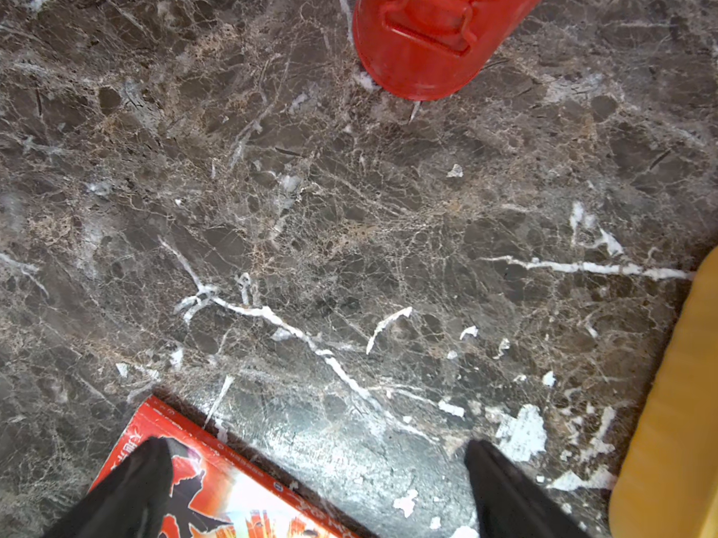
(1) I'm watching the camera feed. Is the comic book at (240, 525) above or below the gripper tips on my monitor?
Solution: In the image, the comic book at (240, 525) is below the gripper tips.
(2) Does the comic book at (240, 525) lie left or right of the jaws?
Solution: Left, I think.
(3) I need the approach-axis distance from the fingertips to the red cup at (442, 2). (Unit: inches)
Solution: About 4.0 in along the axis.
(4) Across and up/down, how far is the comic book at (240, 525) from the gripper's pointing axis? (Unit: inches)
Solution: Go 2.0 in left and 6.4 in down.
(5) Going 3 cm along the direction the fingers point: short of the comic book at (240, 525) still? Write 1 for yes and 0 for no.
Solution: 1
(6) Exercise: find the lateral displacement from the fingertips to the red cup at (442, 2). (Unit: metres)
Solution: 0.049 m right, approximately.
